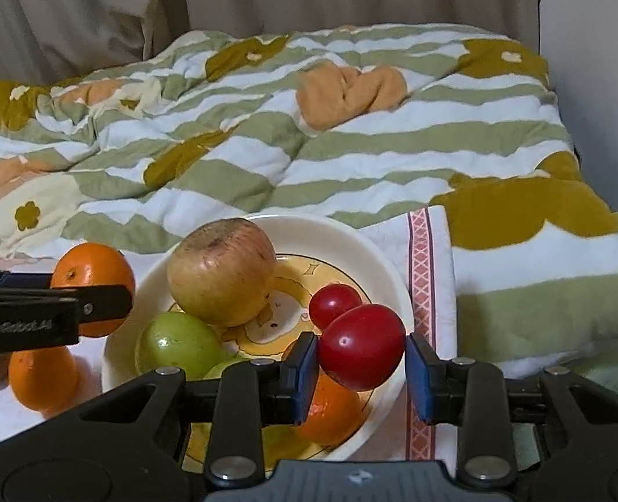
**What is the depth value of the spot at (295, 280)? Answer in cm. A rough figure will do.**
From the lens, the spot at (295, 280) is about 31 centimetres away.

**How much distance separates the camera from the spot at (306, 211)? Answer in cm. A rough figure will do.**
The z-distance from the camera to the spot at (306, 211) is 63 centimetres.

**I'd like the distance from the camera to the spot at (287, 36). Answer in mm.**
Along the camera's viewing axis, the spot at (287, 36) is 1119 millimetres out.

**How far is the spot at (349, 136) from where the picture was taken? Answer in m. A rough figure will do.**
The estimated depth of the spot at (349, 136) from the camera is 0.76 metres.

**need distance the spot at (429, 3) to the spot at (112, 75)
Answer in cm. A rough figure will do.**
The straight-line distance between the spot at (429, 3) and the spot at (112, 75) is 102 centimetres.

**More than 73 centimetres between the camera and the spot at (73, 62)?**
yes

